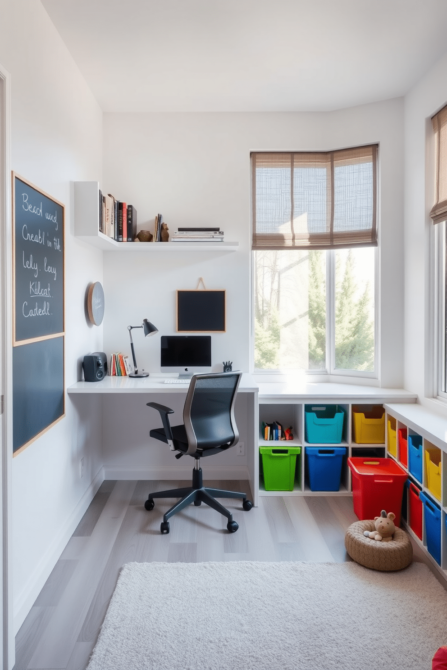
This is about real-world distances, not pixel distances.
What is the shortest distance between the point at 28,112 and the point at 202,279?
1782mm

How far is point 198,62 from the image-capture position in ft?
9.10

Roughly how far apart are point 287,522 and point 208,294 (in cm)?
175

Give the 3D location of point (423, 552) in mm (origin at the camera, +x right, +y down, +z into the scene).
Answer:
(1123, 1224, 2492)

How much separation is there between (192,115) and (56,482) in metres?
2.83

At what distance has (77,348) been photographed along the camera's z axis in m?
2.90

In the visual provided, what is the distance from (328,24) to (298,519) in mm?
2920

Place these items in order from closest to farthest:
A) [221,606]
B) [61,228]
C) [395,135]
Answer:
[221,606] < [61,228] < [395,135]

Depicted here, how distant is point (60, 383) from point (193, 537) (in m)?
1.19

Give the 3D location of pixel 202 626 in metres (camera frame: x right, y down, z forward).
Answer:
(-0.09, 1.23, 1.87)

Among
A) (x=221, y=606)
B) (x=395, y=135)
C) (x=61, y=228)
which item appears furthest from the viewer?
(x=395, y=135)

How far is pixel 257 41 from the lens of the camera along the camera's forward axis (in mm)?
2557

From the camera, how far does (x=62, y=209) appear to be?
253 centimetres

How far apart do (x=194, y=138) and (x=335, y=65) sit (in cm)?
118

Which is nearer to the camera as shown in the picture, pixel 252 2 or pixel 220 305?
pixel 252 2

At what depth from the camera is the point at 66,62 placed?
2625 millimetres

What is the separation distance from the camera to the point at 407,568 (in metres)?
2.32

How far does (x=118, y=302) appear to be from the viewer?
3549mm

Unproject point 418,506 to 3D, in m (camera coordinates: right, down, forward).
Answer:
(1.13, 1.00, 2.57)

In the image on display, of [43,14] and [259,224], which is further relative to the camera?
[259,224]

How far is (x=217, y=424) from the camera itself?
280 centimetres

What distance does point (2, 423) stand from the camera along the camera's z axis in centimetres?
165
